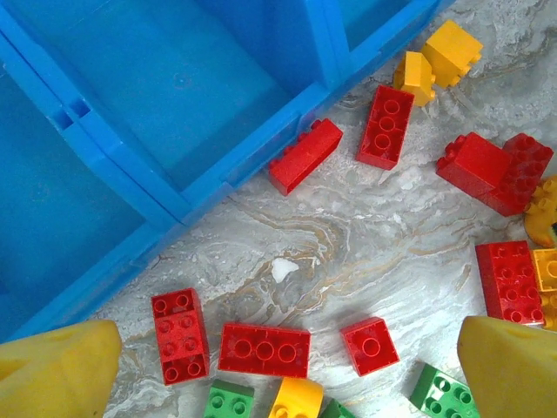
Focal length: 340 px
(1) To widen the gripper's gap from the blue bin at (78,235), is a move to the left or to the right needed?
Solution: Right.
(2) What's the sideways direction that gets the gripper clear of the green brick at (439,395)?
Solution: Left.
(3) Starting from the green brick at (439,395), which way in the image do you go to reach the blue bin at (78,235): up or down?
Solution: Up.
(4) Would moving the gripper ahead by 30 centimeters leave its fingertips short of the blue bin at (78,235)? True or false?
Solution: False.
